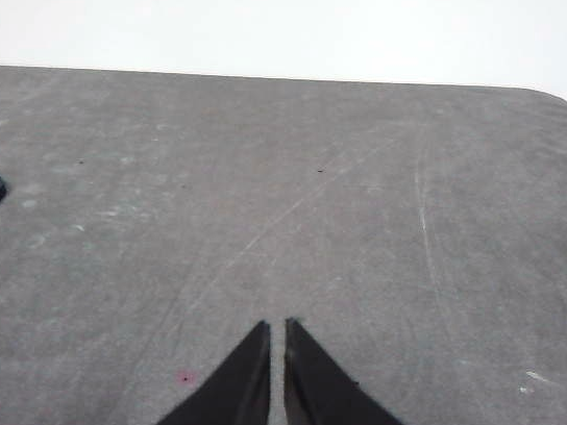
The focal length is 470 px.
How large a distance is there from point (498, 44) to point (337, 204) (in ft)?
1.499

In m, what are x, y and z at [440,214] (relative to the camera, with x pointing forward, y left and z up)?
(0.408, -0.135, -0.001)

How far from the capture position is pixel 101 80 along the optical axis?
25.52 inches

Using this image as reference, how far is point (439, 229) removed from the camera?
38.7cm

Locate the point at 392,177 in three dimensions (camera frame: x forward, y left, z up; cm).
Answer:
(46.0, -10.6, 3.4)

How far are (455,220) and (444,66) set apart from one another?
393mm

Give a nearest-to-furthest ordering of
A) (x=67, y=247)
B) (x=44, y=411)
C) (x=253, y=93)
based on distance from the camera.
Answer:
(x=44, y=411)
(x=67, y=247)
(x=253, y=93)

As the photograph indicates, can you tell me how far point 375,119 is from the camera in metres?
0.589

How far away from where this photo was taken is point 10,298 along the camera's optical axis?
0.951ft

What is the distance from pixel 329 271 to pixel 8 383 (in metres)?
0.202

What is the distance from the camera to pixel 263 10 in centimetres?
65.9

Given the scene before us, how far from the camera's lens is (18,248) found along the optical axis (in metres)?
0.331

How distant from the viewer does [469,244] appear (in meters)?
0.372

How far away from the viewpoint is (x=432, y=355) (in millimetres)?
274

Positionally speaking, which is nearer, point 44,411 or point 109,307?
point 44,411

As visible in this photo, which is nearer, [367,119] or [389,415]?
[389,415]

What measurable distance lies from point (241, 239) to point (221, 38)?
0.419m

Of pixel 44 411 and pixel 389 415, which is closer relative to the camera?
pixel 389 415

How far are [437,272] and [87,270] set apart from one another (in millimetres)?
244

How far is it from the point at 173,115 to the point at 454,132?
0.335 m

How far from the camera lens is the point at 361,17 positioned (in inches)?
26.35

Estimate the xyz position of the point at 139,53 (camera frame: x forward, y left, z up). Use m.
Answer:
(0.681, 0.207, 0.228)

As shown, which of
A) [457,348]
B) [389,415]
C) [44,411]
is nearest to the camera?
[389,415]
